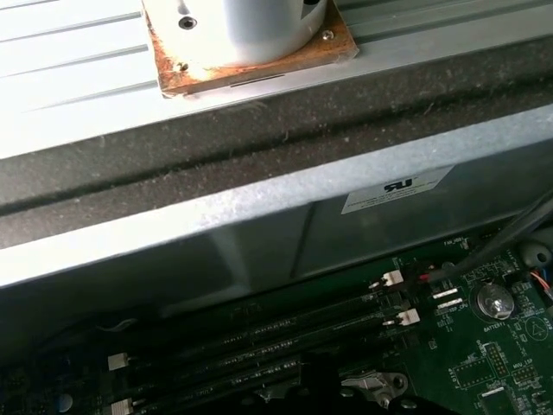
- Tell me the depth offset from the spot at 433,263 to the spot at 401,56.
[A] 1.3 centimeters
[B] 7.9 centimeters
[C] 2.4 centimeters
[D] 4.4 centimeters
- [B]
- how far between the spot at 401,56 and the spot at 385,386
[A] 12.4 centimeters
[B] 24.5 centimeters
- [B]
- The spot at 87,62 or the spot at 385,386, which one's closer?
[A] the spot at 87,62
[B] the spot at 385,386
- [B]
